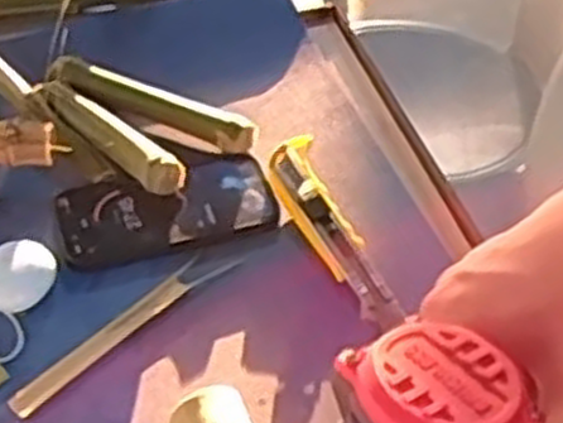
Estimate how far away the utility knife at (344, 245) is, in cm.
64.9
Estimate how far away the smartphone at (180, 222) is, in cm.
68.1
